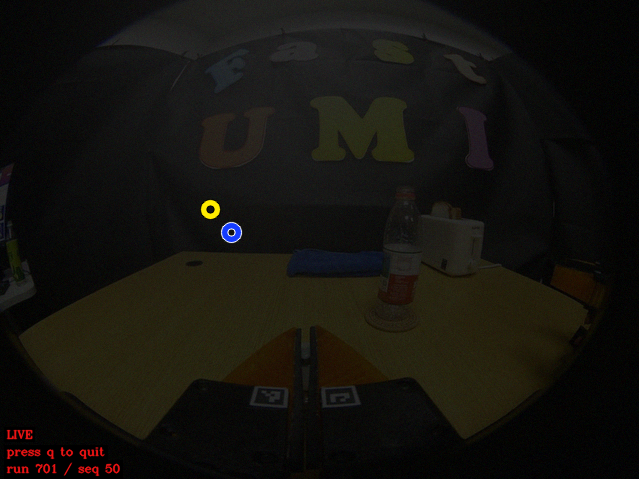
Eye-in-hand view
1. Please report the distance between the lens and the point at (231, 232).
approx. 0.682 m
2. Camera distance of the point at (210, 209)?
approx. 0.666 m
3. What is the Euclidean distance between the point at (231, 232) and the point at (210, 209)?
approx. 0.124 m
